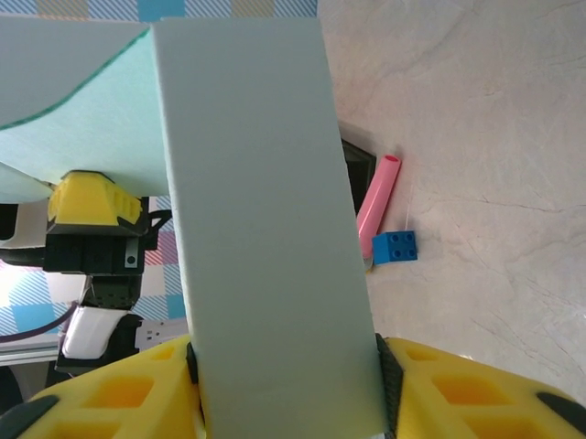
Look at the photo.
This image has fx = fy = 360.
Looking at the blue block near (391, 246), how wide is it? -> 1.1 inches
What would the blue block near (391, 246) measure tip to tip? -> 1.8 inches
Compute the depth of the pink toy in camera coordinates. -> 16.7 inches
From where this photo was taken, how far away is the blue block near (391, 246)? -> 14.5 inches
